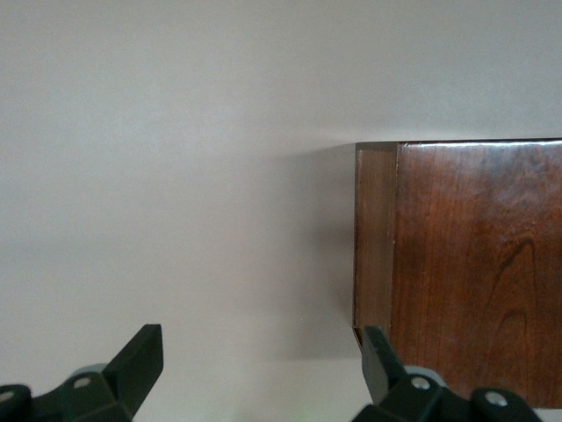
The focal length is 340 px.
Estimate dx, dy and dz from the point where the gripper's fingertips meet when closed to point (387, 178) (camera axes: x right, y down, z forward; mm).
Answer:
(136, -106, 247)

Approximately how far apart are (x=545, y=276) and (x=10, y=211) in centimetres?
82.1

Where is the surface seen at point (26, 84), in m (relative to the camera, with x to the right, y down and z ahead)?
(-0.421, -0.213, 0.553)

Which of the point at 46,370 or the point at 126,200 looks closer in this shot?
the point at 126,200

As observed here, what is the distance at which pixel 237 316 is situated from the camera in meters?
0.638

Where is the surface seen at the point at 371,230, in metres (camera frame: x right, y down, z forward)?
(0.126, 0.023, 0.494)

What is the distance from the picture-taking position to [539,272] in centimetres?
40.0

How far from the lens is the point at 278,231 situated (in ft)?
1.988

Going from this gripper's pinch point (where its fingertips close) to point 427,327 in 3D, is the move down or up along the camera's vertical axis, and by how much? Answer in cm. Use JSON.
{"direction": "down", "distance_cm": 7.5}

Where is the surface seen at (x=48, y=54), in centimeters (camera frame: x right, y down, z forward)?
(-37.9, -25.8, 54.5)

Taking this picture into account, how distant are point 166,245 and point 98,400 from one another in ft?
1.760

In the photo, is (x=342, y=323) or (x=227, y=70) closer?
(x=227, y=70)

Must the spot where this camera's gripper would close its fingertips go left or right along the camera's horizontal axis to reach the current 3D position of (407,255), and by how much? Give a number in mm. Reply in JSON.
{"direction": "right", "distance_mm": 154}

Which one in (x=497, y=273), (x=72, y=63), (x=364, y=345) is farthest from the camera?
(x=72, y=63)

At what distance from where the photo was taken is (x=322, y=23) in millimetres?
539

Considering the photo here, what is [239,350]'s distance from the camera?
25.65 inches

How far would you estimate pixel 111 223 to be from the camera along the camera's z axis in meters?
0.600

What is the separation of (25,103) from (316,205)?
0.514 metres

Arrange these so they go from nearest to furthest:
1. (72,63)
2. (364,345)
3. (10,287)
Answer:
(364,345) < (72,63) < (10,287)

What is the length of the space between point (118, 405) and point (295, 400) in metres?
0.672

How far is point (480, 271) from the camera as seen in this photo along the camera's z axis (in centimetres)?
39.9

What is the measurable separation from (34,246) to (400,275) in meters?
0.622

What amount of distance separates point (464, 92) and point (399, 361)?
1.879 ft

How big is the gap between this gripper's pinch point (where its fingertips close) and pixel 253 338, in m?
0.514

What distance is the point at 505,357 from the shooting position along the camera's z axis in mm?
422

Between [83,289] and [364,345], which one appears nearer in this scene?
[364,345]

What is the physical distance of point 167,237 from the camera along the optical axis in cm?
60.6
